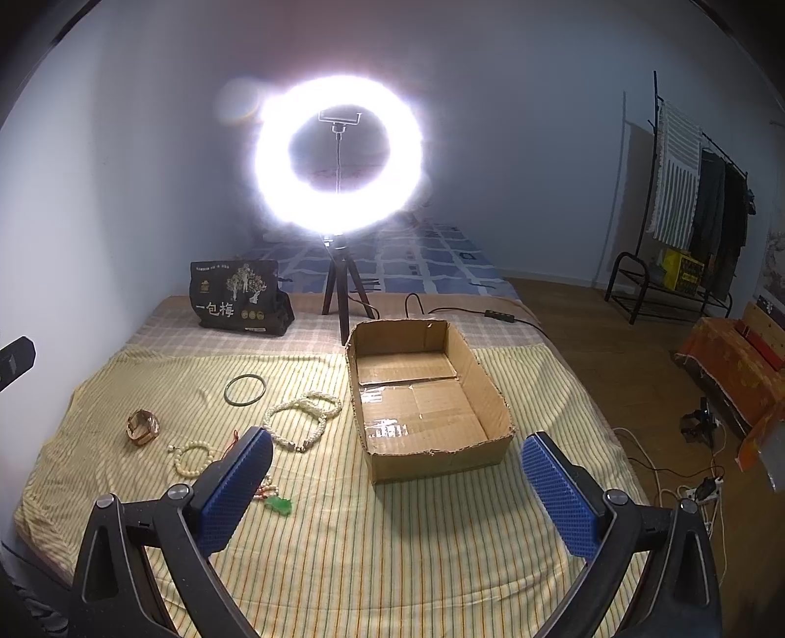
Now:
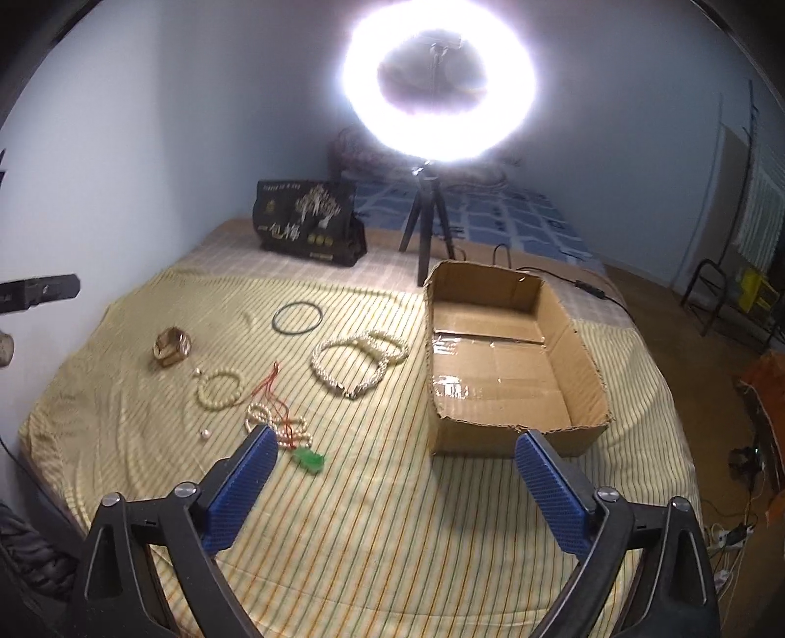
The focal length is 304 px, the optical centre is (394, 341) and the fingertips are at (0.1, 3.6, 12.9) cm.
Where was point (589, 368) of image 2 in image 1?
[494, 391]
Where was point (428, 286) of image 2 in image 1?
[349, 347]
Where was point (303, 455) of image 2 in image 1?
[273, 502]
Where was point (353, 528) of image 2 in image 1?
[325, 550]
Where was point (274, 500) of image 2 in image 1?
[259, 540]
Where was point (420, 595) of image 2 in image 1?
[390, 592]
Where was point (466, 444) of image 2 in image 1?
[398, 471]
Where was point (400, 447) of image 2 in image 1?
[347, 483]
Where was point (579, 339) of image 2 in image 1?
[483, 369]
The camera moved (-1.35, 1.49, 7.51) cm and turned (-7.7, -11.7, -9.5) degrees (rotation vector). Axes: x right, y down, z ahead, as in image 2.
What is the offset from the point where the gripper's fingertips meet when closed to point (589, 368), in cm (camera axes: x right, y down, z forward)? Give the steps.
Same point in image 1: (494, 391)
Lens distortion: too large to triangulate
Depth by eye ≈ 27.0 cm
Right of the camera ≈ 20.6 cm
Down from the camera ≈ 2.8 cm
From the fingertips = (right, down, depth) - fingertips = (20.6, 2.8, 27.0) - (0.1, 3.6, 12.9) = (20.5, -0.8, 14.1) cm
Between the fingers? no
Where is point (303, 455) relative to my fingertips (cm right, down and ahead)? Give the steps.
Same point in image 1: (273, 502)
Lens distortion: too large to triangulate
Depth by eye ≈ 25.0 cm
Right of the camera ≈ -8.1 cm
Down from the camera ≈ 10.2 cm
From the fingertips = (right, down, depth) - fingertips = (-8.1, 10.2, 25.0) - (0.1, 3.6, 12.9) = (-8.2, 6.6, 12.1) cm
Between the fingers? no
